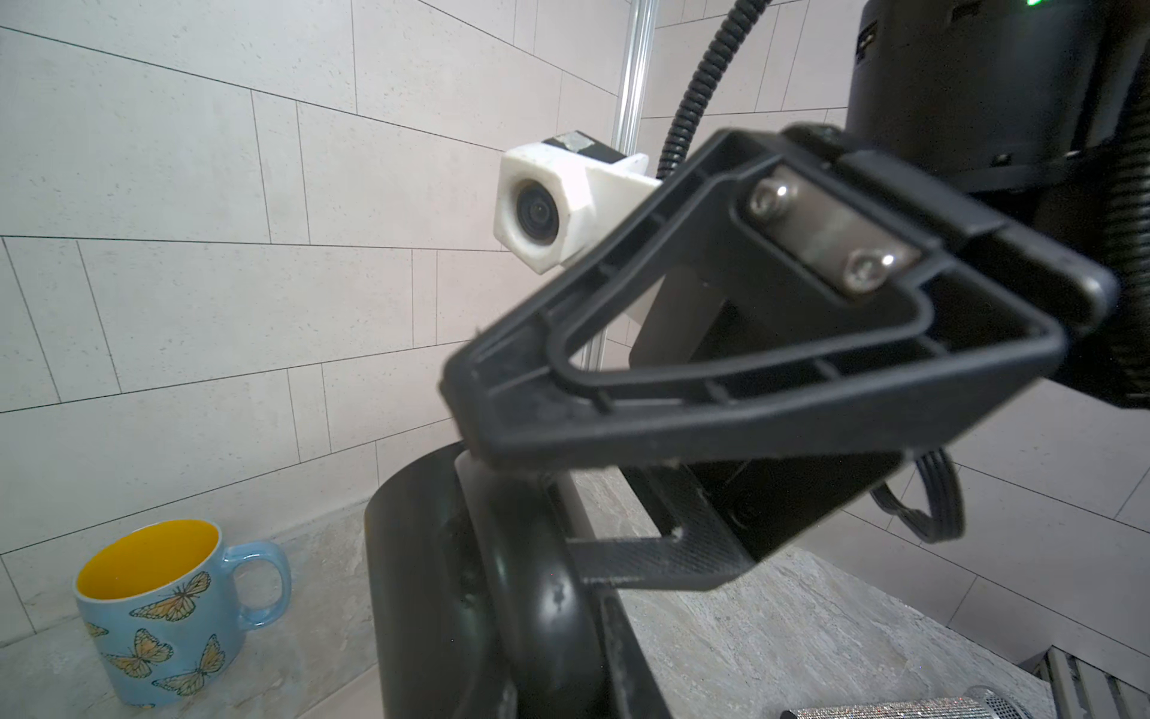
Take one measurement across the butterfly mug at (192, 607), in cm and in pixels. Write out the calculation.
Actual size ≈ 13.4 cm
Opposite edges: (154, 524), (221, 671)
Apparent size = √((221 - 154)² + (671 - 524)²) = 162 px
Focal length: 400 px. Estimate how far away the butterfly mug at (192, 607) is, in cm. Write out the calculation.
Distance = focal length × actual size / apparent size = 400 × 13.4 / 162 = 33.1 cm
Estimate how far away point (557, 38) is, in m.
0.60
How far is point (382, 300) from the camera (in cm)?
53.5
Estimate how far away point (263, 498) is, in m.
0.50
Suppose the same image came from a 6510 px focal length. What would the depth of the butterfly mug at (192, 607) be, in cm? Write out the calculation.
Distance = focal length × actual size / apparent size = 6510 × 13.4 / 162 = 538.5 cm
